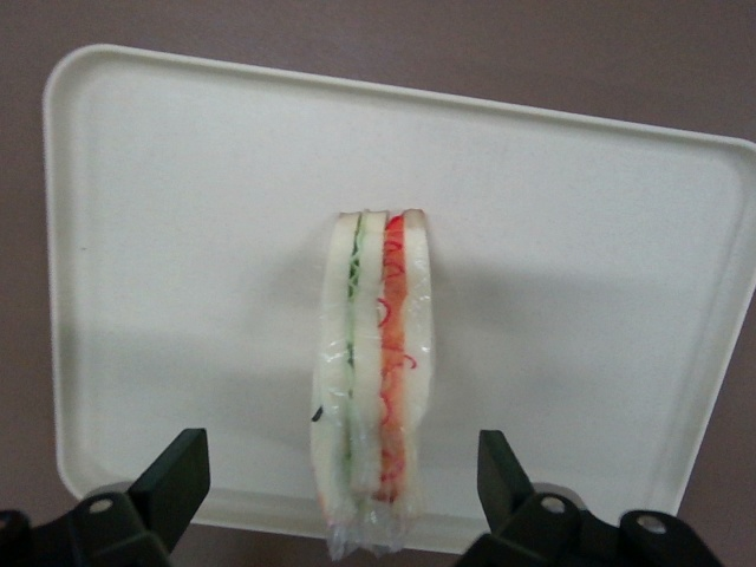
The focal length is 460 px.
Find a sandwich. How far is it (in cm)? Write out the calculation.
Position in the image: (373, 378)
Edge pixels: (312, 380), (430, 387)
Size in pixels = sqrt((430 - 312)**2 + (387 - 380)**2) = 118 px
True size ~ 5.4 cm
Depth = focal length * true size / size in pixels = 460 * 5.4 / 118 = 21.1 cm
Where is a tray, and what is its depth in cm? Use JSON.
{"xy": [177, 235], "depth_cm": 25.0}
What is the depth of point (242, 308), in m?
0.260
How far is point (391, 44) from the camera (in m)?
0.229
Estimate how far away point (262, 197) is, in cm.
24.6
